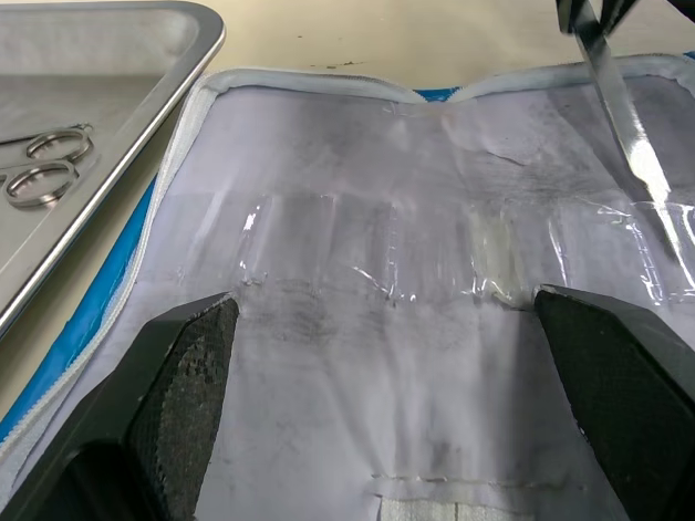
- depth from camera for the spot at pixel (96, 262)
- ~12.6 cm
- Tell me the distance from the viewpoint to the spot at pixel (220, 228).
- ~12.2 cm
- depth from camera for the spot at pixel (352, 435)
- ~8.7 cm
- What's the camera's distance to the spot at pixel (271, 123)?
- ~15.1 cm
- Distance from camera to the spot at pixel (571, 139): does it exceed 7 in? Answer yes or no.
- no
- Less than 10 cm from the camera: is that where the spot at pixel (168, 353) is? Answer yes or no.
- yes
